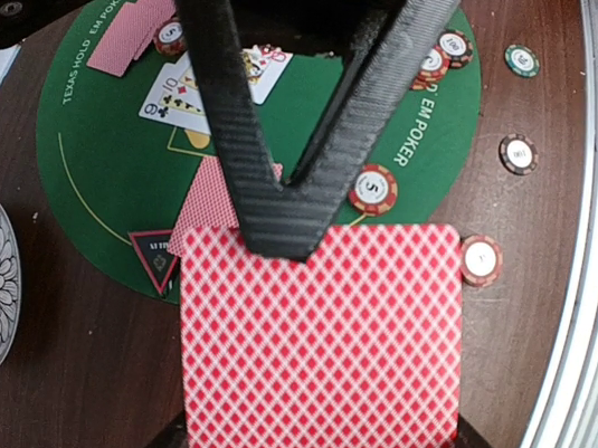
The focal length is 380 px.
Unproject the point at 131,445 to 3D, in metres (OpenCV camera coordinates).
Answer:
(-0.161, 0.205, 0.288)

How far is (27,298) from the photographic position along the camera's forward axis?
1.058ft

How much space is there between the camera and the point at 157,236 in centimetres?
30.5

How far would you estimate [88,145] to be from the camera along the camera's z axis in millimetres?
340

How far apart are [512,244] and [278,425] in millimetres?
287

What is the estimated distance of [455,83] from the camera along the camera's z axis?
316 mm

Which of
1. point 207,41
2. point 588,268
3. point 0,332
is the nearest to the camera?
point 207,41

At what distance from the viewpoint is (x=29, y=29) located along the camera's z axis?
0.306ft

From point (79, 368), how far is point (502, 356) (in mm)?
389

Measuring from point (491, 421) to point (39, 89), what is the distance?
597 mm

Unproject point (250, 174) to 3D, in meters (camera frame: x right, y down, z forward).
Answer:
(-0.009, -0.009, 0.070)

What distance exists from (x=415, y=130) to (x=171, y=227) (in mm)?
228

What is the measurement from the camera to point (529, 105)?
308mm

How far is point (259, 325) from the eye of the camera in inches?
3.08

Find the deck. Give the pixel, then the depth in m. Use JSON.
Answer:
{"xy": [323, 362], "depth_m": 0.077}

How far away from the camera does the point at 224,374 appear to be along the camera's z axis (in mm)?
77

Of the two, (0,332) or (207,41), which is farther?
(0,332)

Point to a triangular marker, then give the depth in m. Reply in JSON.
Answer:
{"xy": [159, 258], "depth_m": 0.302}

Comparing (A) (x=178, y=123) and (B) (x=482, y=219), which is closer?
(B) (x=482, y=219)
